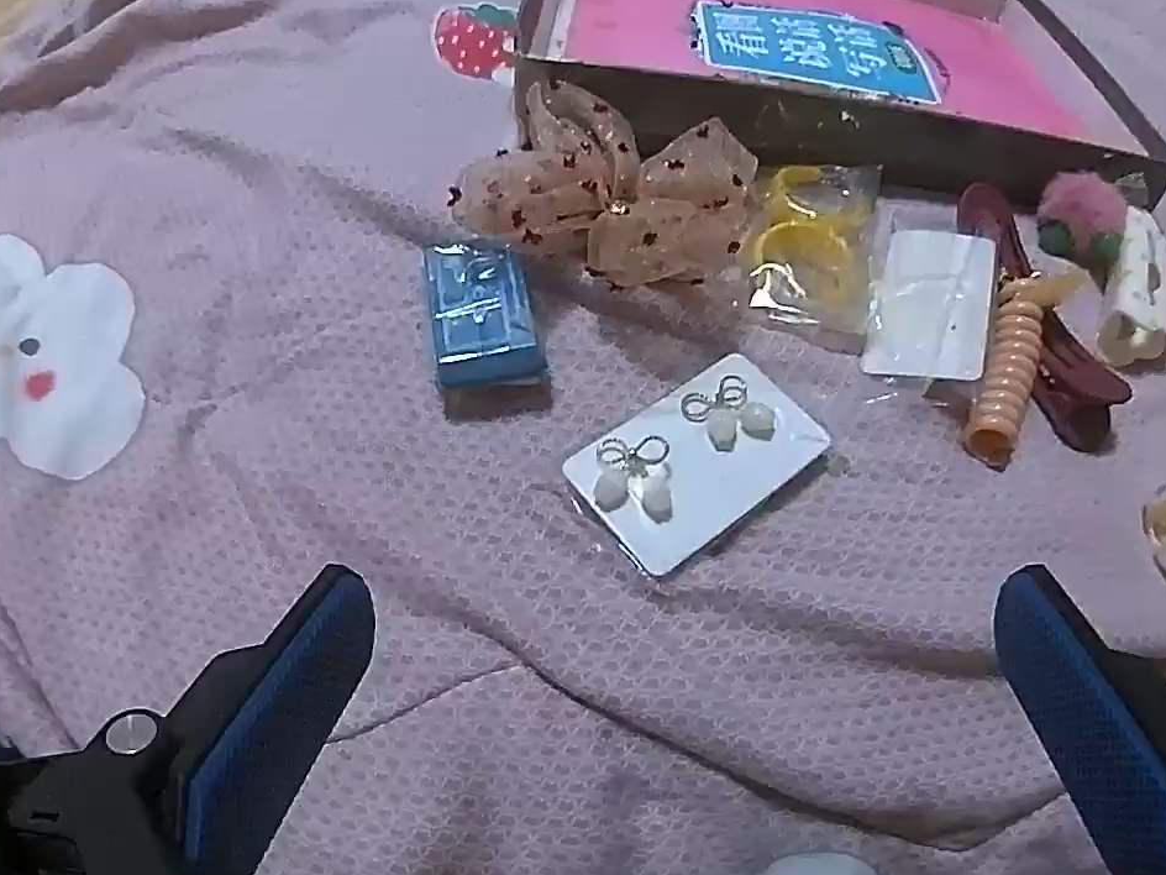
Can you estimate how wide the earring card at (x=717, y=487) actually is, in millimetres? Answer: 39 millimeters.
depth of the blue card at (x=805, y=46)
Report lengths in millimetres. Answer: 368 millimeters.
